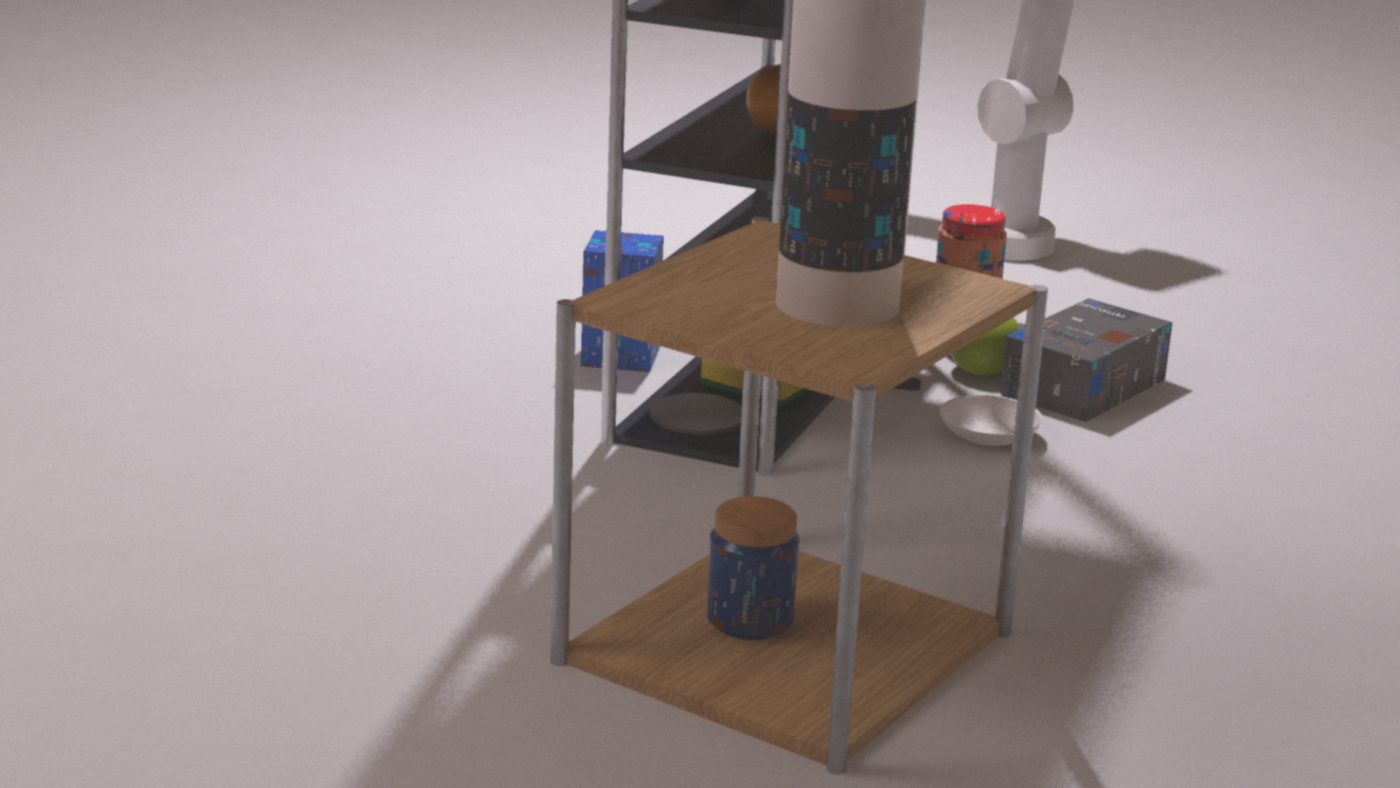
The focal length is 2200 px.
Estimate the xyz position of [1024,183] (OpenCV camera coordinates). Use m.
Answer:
(0.378, -0.245, 2.568)

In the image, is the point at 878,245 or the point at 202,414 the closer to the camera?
the point at 878,245

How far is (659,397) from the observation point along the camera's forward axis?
2.134 meters

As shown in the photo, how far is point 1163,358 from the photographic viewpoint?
224.0 centimetres

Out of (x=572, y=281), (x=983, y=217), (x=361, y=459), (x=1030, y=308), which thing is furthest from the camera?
(x=572, y=281)

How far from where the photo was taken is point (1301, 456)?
6.851 feet

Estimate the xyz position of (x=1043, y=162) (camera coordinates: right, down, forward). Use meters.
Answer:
(0.401, -0.270, 2.574)

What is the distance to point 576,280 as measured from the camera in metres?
2.464

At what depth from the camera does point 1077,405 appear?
214.5 cm

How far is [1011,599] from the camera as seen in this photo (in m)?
1.719

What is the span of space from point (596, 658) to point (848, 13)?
1.705 feet

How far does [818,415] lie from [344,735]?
0.717 meters

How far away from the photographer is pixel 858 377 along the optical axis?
4.747 feet

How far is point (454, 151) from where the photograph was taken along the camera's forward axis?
291.6cm

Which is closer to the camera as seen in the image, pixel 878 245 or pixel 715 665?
pixel 878 245

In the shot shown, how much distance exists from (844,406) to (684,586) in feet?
1.465

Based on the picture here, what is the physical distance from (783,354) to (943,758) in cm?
31.8
